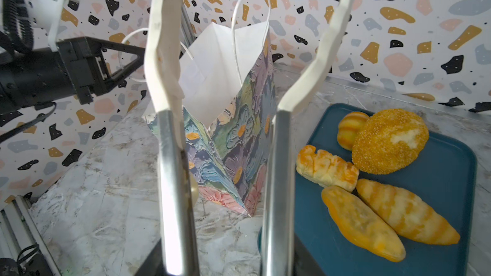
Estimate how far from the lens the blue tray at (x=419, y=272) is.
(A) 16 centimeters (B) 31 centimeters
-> B
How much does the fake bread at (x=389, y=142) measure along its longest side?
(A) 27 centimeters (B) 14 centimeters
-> B
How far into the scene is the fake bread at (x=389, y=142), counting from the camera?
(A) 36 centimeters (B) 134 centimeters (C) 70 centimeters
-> A
